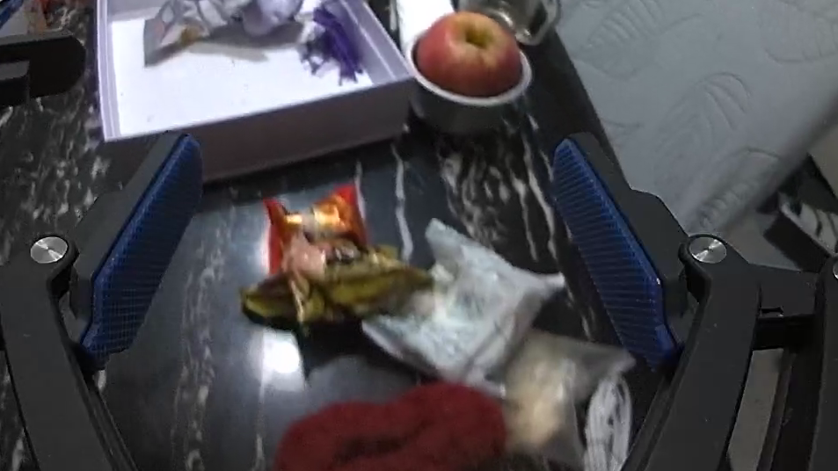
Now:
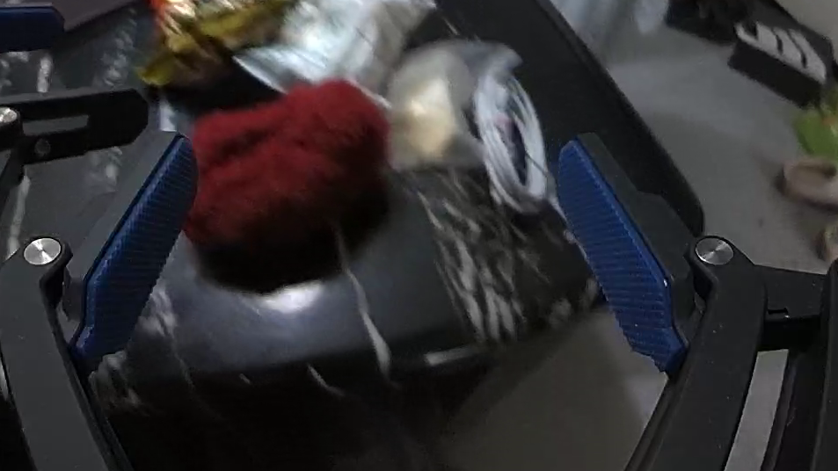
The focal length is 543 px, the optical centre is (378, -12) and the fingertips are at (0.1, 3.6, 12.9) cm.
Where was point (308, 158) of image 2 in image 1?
out of view
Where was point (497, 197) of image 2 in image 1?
out of view
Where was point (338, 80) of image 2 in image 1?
[468, 377]
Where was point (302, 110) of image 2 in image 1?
[440, 429]
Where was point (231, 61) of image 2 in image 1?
[357, 325]
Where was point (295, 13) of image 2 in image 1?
[428, 275]
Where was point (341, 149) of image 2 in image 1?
[468, 468]
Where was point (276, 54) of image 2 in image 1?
[405, 327]
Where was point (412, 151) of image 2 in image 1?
[516, 437]
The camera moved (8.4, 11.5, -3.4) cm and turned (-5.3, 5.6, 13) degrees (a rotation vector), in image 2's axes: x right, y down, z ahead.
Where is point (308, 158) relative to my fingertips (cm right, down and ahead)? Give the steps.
Same point in image 1: out of view, so can't triangulate
Depth by eye: about 22.0 cm
Right of the camera: about -3.0 cm
Down from the camera: about 7.2 cm
From the fingertips = (right, down, depth) - fingertips = (-3.0, 7.2, 22.0) - (0.1, 3.6, 12.9) = (-3.1, 3.6, 9.1) cm
Between the fingers? no
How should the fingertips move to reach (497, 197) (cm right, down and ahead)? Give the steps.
Same point in image 1: out of view, so can't triangulate
Depth by eye: about 25.8 cm
Right of the camera: about 6.0 cm
Down from the camera: about 10.7 cm
From the fingertips = (right, down, depth) - fingertips = (6.0, 10.7, 25.8) - (0.1, 3.6, 12.9) = (5.9, 7.1, 12.9) cm
Between the fingers? no
